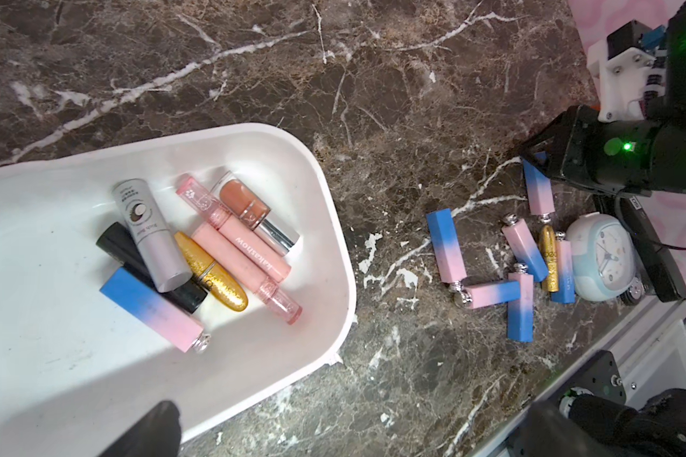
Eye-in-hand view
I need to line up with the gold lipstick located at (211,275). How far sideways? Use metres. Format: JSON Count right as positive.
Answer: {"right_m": -0.104}
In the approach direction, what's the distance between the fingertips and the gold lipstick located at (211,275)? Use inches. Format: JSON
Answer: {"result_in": 6.3}
